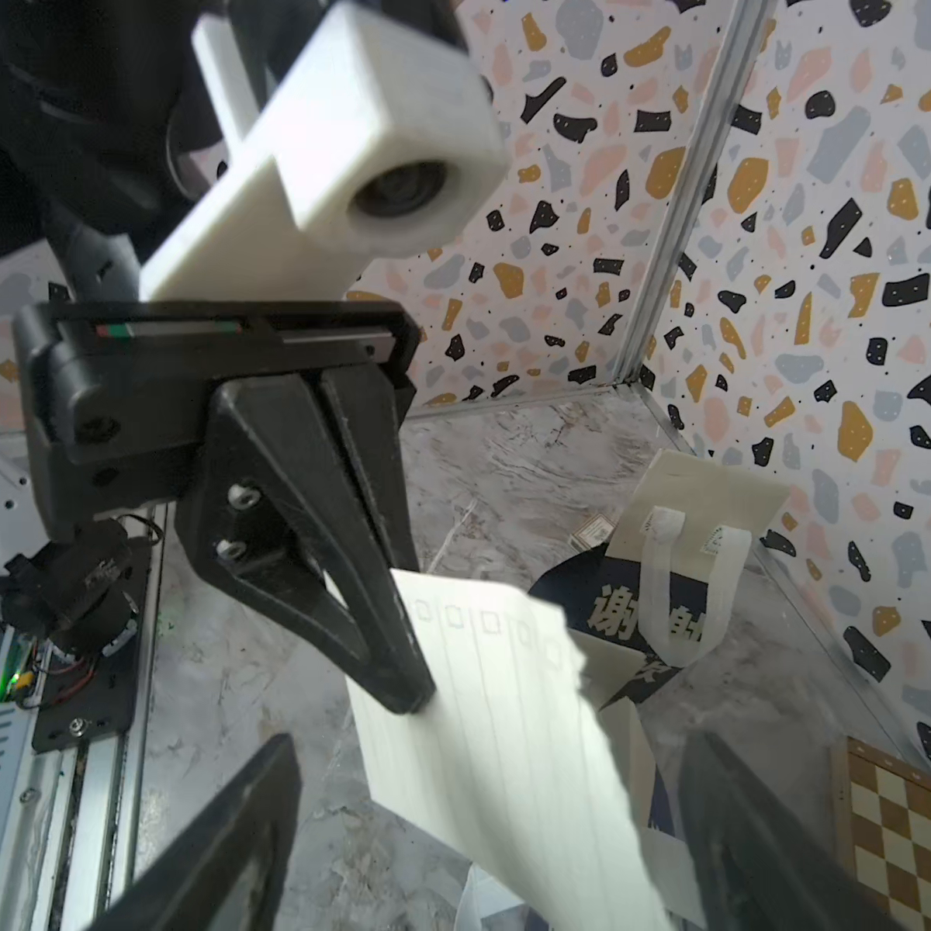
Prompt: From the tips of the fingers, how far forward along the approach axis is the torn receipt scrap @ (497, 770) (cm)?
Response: 1.2 centimetres ahead.

